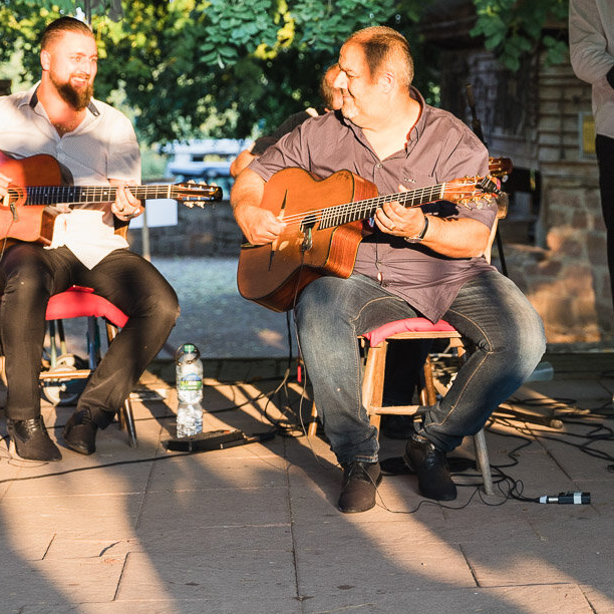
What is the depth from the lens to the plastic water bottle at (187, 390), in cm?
446.5
